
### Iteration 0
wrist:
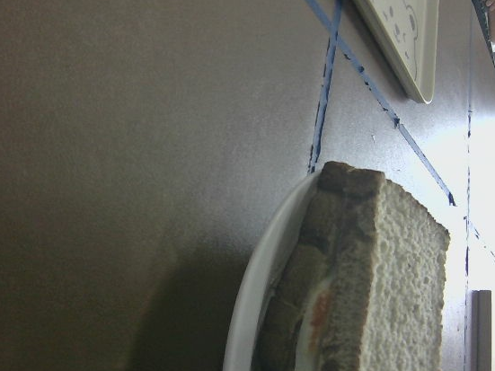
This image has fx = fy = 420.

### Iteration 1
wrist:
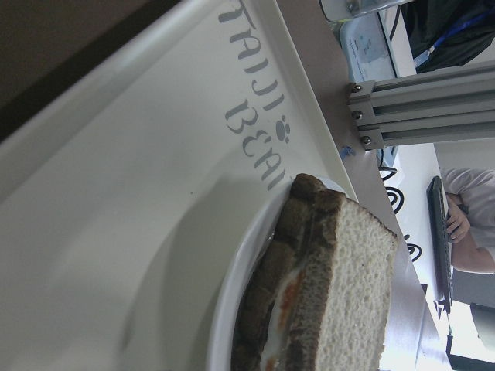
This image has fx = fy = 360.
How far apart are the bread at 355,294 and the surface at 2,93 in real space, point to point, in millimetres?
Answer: 172
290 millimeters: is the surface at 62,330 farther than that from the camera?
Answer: No
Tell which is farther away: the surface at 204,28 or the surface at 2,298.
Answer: surface at 204,28
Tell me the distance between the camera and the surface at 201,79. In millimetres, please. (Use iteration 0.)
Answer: 187
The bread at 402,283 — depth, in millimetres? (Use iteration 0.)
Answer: 183
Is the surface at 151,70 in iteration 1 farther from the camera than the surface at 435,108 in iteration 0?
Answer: No
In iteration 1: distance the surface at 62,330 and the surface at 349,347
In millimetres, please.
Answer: 125
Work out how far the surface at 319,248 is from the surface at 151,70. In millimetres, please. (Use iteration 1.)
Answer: 114
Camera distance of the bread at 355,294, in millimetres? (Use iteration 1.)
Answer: 175
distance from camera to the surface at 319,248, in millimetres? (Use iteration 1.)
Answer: 163
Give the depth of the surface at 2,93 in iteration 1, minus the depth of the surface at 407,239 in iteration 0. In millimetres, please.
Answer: -62
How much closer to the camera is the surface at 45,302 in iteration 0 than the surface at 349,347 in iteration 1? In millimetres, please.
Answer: 43
